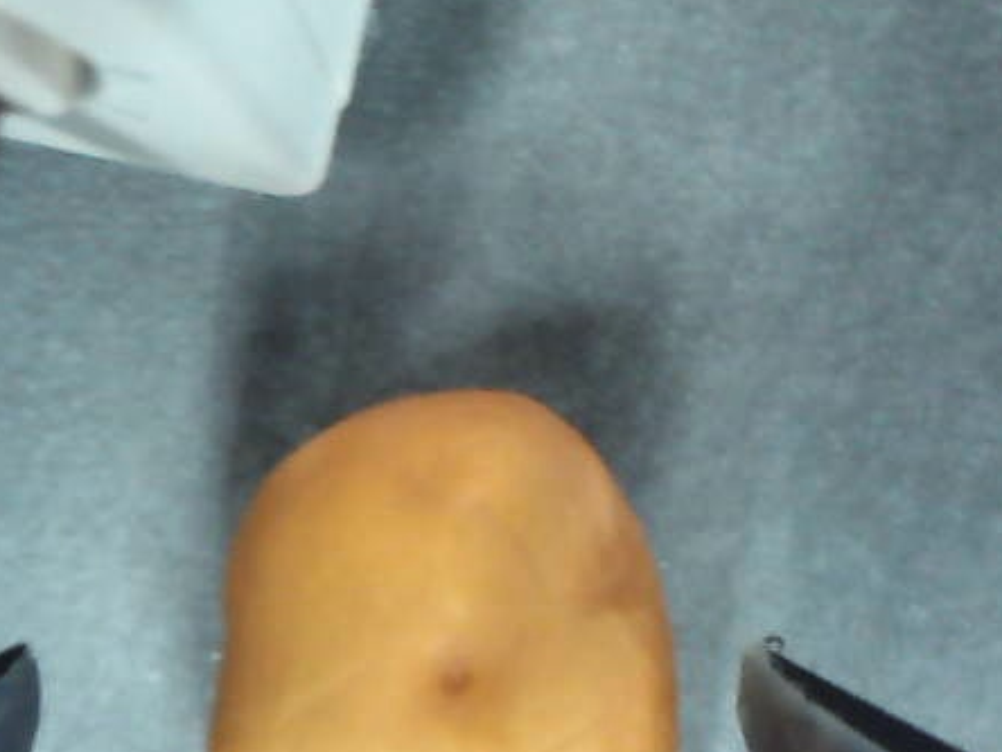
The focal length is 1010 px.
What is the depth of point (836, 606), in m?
0.16
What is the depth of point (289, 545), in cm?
11.7
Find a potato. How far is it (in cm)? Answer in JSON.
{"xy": [441, 707], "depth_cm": 10.3}
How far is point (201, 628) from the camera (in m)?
0.17
